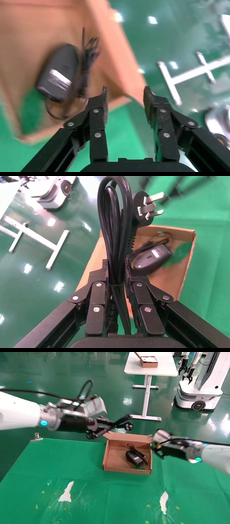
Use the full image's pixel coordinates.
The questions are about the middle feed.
| closer one (the spot at pixel (220, 185), the spot at pixel (56, 283)) | the spot at pixel (220, 185) |
| the spot at pixel (14, 306) depth | 616 mm |
| straight-line distance the spot at pixel (49, 303) to the spot at pixel (188, 302) | 450 mm |
| viewer distance to the spot at pixel (49, 303) | 550 mm |
| the spot at pixel (172, 211)-the spot at pixel (209, 274) closer to camera | the spot at pixel (209, 274) |
| depth of the spot at pixel (188, 302) | 381 mm |
